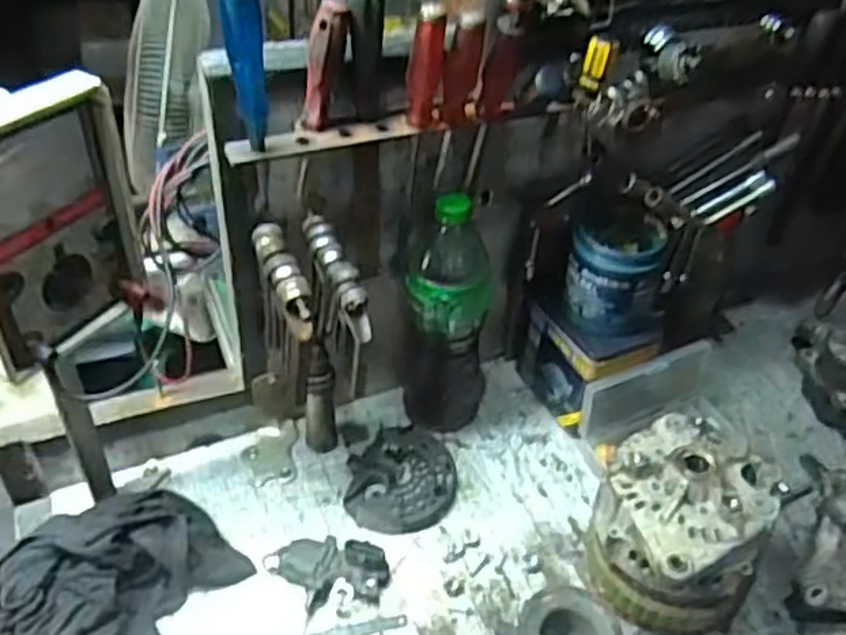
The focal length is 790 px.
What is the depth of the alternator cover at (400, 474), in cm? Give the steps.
Endpoints: (347, 486), (458, 486)
Real size ≈ 10.9 cm
Size in the image = 458 − 347 = 111 px
Depth = focal length × real size / size in the image = 790 × 10.9 / 111 = 77.6 cm
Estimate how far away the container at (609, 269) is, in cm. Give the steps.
Endpoints: (616, 200), (616, 338)
Real size ≈ 13.7 cm
Size in the image = 338 − 200 = 138 px
Depth = focal length × real size / size in the image = 790 × 13.7 / 138 = 78.4 cm
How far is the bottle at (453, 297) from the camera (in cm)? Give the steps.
Endpoints: (447, 193), (447, 432)
Real size ≈ 23.5 cm
Size in the image = 432 − 193 = 239 px
Depth = focal length × real size / size in the image = 790 × 23.5 / 239 = 77.7 cm
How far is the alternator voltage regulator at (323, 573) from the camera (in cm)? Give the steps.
Endpoints: (269, 572), (383, 550)
Real size ≈ 10.2 cm
Size in the image = √((383 − 269)² + (572 − 550)²) = 116 px
Depth = focal length × real size / size in the image = 790 × 10.2 / 116 = 69.5 cm
